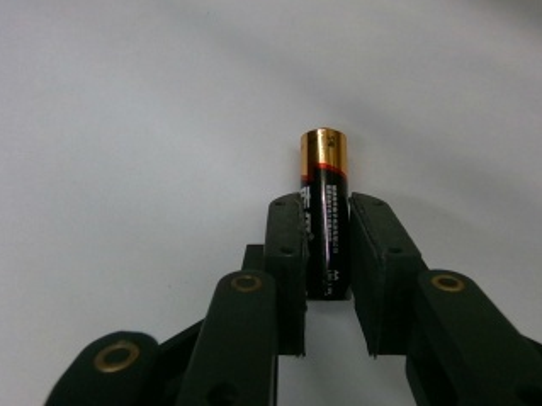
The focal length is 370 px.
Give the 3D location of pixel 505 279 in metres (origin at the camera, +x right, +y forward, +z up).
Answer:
(0.068, 0.103, -0.022)

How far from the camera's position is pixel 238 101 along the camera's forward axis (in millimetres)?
128

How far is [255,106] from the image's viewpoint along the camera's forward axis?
12.7cm

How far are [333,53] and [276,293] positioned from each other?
93 millimetres

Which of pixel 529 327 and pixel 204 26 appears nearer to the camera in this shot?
pixel 529 327

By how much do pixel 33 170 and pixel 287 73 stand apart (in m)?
0.093

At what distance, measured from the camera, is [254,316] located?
6.2 centimetres

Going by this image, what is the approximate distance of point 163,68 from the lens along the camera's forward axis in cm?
13.5

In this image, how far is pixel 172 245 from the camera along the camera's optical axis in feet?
0.386

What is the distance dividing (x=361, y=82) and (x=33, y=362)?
135 mm

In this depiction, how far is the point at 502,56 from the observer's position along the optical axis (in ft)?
0.396

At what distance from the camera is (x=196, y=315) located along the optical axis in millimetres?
111

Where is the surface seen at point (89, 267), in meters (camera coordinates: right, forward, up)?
(-0.057, 0.119, -0.020)

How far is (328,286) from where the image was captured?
0.087 meters

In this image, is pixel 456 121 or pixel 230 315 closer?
pixel 230 315

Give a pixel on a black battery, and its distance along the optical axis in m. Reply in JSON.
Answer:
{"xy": [323, 221], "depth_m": 0.086}

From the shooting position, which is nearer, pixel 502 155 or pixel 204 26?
pixel 502 155

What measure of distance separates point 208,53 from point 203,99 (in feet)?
0.061
